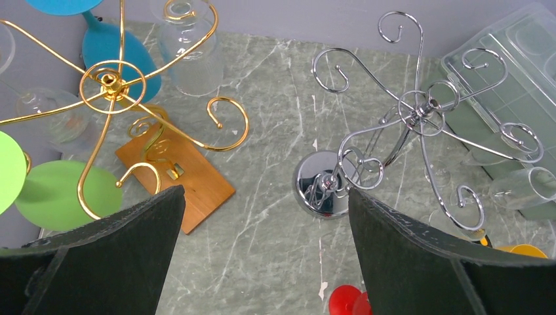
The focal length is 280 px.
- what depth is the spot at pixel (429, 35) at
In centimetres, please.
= 71.2
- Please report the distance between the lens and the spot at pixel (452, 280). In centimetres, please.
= 6.0
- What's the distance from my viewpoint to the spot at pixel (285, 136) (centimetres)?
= 62.7
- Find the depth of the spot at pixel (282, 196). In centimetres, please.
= 58.1
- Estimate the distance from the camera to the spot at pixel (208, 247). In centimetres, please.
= 52.7
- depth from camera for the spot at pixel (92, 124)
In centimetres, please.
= 37.2
